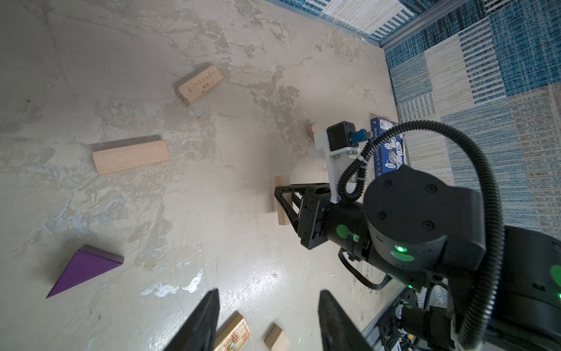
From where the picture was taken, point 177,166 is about 27.7 centimeters away.
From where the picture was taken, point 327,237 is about 25.1 centimeters away.
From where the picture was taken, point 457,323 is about 14.7 centimeters away.
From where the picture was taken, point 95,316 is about 21.2 centimeters away.
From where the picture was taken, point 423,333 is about 42.5 centimeters away.
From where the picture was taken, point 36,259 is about 19.4 centimeters away.
